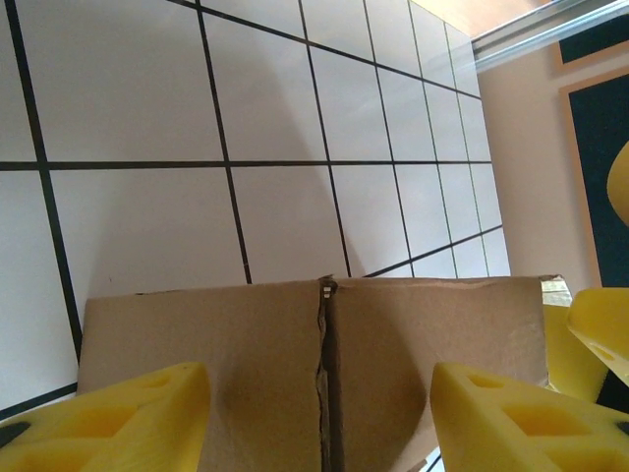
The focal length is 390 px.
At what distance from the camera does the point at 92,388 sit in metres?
0.155

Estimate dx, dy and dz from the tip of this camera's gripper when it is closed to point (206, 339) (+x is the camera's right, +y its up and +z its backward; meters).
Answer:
(-0.029, 0.007, -0.008)

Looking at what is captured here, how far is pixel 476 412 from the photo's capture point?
6.9 cm

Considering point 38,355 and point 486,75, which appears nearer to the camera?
point 38,355

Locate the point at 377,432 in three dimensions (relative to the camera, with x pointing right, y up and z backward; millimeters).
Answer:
(14, -40, -81)

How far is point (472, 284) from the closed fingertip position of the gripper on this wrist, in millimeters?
58

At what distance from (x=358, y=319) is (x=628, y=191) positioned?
630 millimetres

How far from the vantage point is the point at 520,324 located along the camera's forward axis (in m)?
0.143

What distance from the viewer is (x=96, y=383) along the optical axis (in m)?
0.153

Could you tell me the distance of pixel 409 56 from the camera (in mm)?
443

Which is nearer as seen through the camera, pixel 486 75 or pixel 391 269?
pixel 391 269

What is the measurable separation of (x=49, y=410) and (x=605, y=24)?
0.713 meters

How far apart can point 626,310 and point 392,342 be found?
85mm

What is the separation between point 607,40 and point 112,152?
643mm

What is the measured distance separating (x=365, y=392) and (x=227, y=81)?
0.229 metres

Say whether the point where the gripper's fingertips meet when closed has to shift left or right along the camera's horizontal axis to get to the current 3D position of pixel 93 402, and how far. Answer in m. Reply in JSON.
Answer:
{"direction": "left", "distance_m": 0.042}

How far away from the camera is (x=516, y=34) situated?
0.571 metres

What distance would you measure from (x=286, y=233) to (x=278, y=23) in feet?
0.528

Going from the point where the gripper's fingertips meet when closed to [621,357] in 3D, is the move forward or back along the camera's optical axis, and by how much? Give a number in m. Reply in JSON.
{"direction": "forward", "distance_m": 0.022}

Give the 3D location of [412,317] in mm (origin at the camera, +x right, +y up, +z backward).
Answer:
(24, -19, -95)

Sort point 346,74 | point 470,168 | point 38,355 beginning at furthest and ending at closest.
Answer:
point 470,168
point 346,74
point 38,355

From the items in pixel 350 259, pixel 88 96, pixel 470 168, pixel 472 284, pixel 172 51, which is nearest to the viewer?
pixel 472 284

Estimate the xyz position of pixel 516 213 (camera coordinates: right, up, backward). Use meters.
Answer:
(0.329, 0.039, -0.625)

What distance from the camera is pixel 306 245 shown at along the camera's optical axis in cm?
28.8

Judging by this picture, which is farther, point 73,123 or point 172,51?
point 172,51

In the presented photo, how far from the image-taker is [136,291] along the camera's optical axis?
0.197m

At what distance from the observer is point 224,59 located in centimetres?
25.3
